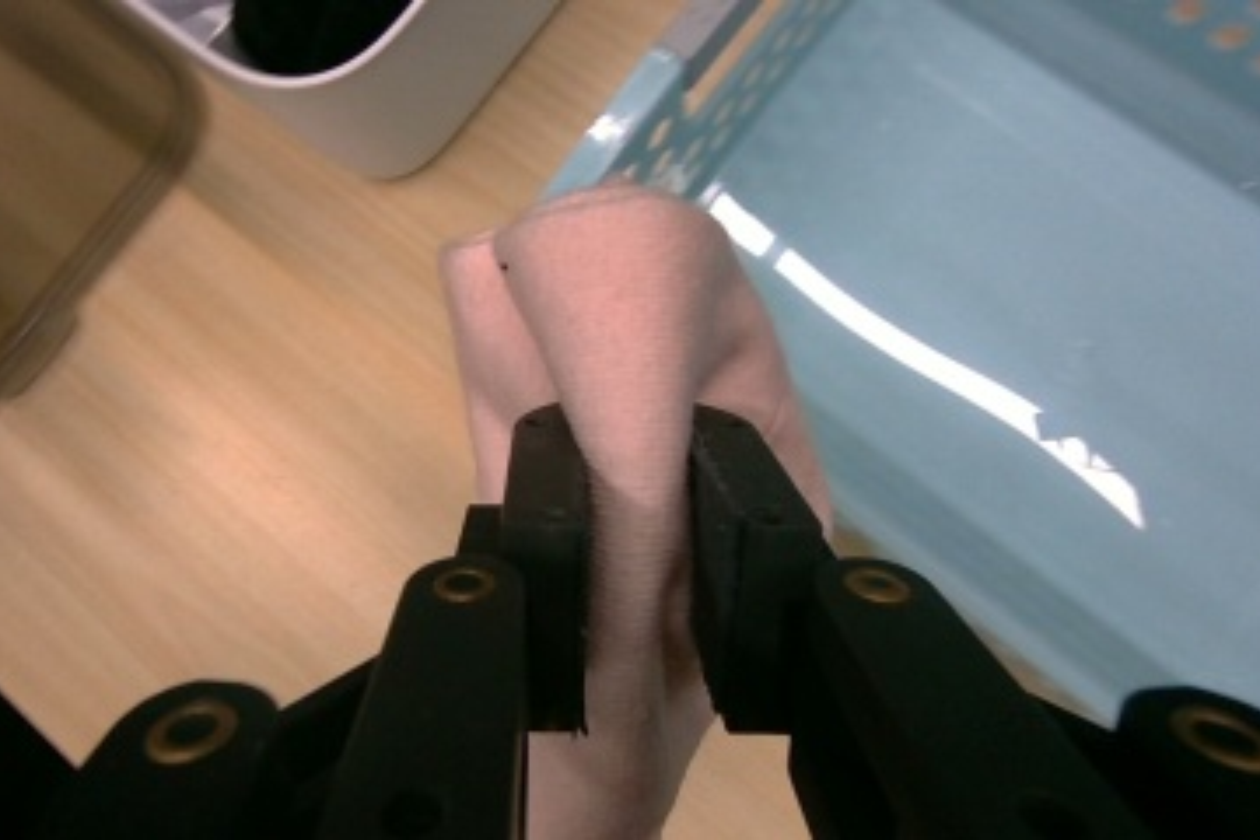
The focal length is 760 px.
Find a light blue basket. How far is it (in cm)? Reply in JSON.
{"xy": [999, 173], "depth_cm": 25.9}
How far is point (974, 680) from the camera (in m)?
0.058
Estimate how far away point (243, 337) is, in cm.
28.0
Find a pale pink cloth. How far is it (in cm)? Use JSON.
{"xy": [607, 309], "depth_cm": 9.2}
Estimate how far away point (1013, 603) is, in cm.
24.5
